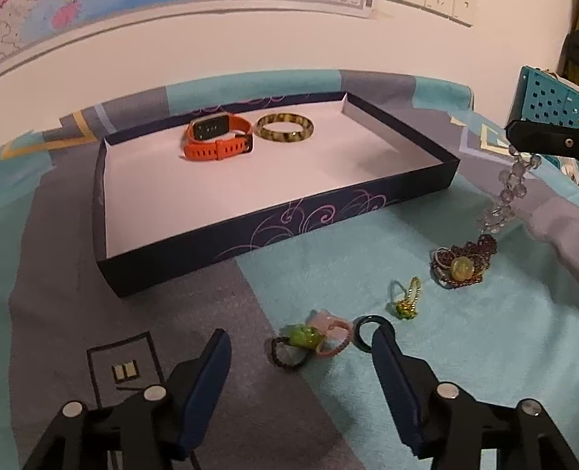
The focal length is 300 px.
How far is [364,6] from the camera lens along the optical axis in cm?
35.9

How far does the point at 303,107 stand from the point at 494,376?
33.3 centimetres

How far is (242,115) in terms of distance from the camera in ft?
1.03

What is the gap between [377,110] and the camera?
32.4 cm

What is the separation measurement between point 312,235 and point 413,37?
1.550 ft

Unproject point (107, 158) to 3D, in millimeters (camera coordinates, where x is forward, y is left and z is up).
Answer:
(248, 177, 78)

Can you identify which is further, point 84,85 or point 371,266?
point 84,85

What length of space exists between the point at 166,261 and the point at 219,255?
0.109 ft

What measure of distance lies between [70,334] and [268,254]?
5.30 inches

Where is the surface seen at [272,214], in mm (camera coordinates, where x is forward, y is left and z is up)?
(175, 10, 12)

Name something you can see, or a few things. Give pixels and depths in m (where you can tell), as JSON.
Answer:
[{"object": "dark blue tray", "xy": [279, 227], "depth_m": 0.186}, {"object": "green-brown bangle", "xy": [284, 128]}, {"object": "small gold charm", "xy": [406, 300], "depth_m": 0.165}, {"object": "dark ring", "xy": [367, 332]}, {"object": "yellow stone", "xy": [463, 262], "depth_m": 0.178}, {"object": "orange watch", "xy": [217, 136]}]

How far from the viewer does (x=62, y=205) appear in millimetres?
216

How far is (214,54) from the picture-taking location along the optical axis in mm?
332

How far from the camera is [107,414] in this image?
63 mm

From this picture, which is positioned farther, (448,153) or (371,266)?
(448,153)

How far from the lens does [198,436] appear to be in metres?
0.07

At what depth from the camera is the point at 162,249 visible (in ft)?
0.49

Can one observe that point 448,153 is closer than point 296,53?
Yes
